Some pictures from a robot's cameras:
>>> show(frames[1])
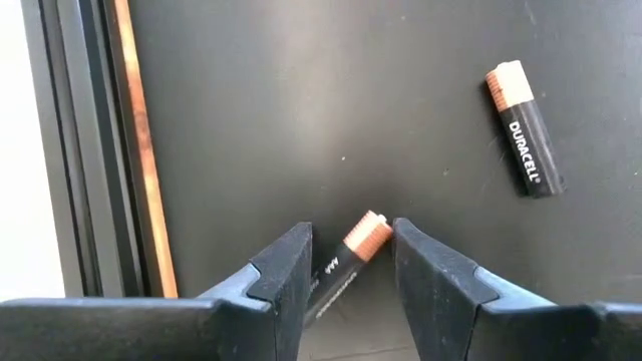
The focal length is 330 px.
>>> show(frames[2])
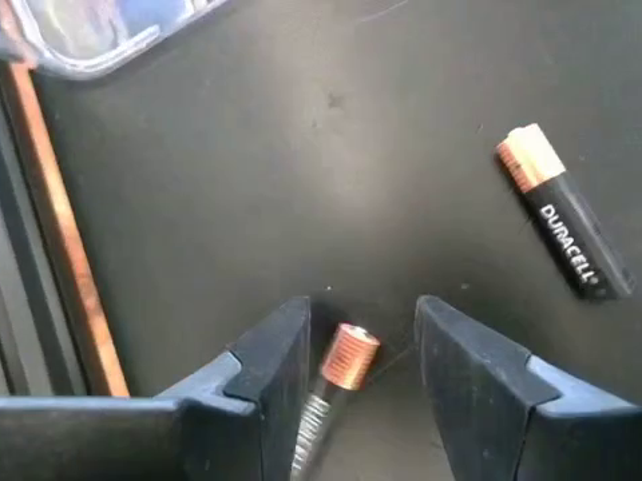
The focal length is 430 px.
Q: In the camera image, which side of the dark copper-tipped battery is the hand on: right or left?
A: left
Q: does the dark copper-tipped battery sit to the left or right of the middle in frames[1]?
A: right
